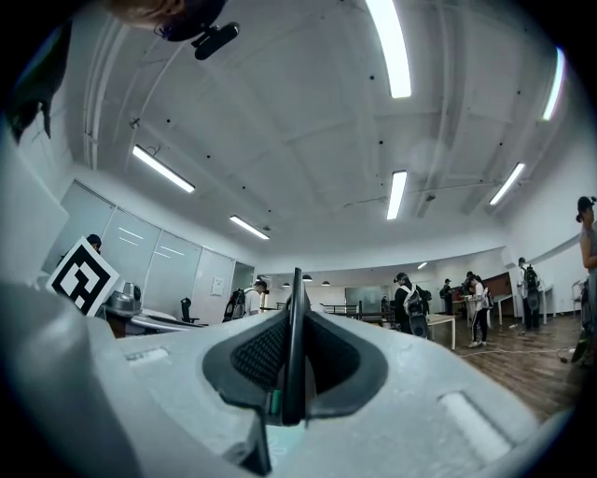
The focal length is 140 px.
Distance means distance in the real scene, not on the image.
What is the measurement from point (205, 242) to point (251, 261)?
167.4 centimetres

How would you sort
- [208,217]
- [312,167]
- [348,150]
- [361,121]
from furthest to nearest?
[208,217], [312,167], [348,150], [361,121]

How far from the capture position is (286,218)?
4.167 metres

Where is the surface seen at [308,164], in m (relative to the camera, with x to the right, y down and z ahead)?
(0.162, -1.411, 2.438)

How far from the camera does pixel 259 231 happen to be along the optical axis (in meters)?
3.244

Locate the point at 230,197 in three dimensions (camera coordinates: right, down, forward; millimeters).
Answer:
(-1741, -1087, 3276)

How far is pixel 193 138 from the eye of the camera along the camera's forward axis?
6.012ft

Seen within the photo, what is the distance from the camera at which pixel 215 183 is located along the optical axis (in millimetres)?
2749

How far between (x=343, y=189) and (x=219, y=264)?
3632 millimetres

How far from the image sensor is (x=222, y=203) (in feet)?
11.430

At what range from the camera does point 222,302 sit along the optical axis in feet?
10.841

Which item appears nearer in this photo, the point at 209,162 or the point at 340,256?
the point at 209,162

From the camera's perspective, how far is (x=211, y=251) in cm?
328.6

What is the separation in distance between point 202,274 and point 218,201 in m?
1.926

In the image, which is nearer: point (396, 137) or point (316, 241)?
point (396, 137)

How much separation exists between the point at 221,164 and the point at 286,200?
1.684 metres

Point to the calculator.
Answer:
(295,345)

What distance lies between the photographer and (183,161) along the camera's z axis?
86.53 inches
